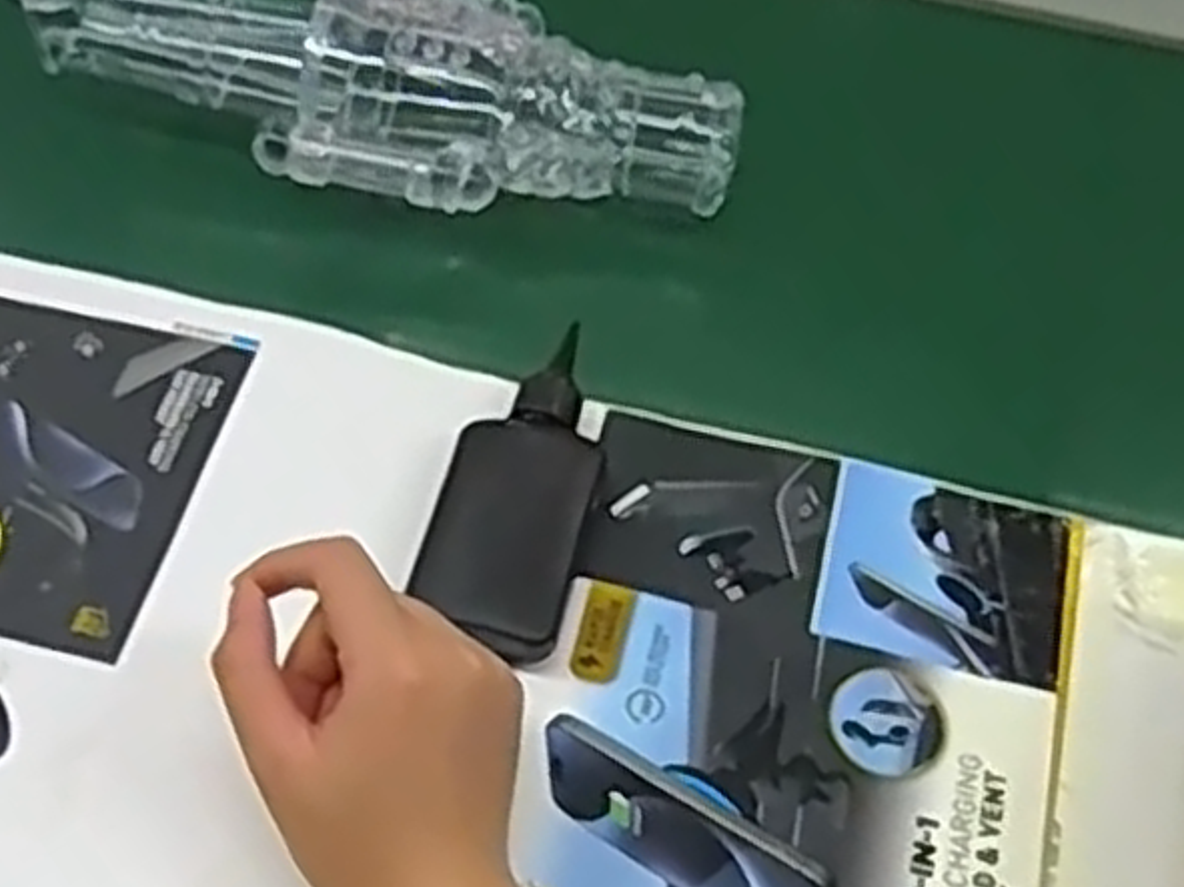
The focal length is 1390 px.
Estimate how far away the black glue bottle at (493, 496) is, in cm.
51.5
